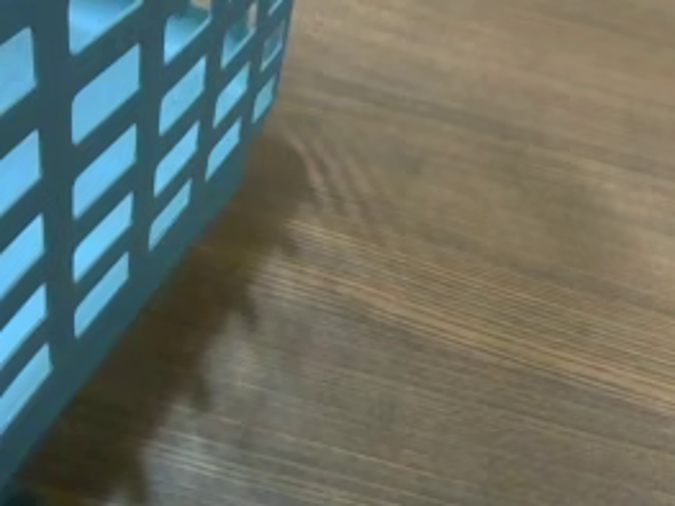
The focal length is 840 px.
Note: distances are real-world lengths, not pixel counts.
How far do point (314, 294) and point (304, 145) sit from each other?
89 mm

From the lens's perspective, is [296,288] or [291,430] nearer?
[291,430]

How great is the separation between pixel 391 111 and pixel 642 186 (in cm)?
12.6

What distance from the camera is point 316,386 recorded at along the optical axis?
0.934 feet

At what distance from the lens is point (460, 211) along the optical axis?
1.160 ft

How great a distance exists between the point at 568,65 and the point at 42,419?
331mm

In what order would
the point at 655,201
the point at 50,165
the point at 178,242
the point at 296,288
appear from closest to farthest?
the point at 50,165
the point at 178,242
the point at 296,288
the point at 655,201

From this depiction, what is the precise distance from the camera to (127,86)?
204 millimetres

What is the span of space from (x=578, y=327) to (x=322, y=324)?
98 mm

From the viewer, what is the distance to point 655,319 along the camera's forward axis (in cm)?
31.7

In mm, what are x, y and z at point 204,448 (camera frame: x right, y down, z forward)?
(-39, 59, 266)

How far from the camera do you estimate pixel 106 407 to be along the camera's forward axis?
274mm

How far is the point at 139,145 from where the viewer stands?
0.720 ft

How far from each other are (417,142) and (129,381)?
17.3 cm

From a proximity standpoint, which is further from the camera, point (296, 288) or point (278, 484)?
point (296, 288)

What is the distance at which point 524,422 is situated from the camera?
0.279 meters

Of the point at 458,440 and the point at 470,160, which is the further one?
the point at 470,160

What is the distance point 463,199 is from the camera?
0.361 metres

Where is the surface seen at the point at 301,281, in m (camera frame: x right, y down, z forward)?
(-0.012, 0.010, 0.318)

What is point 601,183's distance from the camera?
378mm

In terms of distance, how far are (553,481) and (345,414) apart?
7.1 cm

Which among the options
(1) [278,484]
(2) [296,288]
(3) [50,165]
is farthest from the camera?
(2) [296,288]

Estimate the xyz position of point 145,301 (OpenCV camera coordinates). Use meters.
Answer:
(-0.060, 0.016, 0.284)
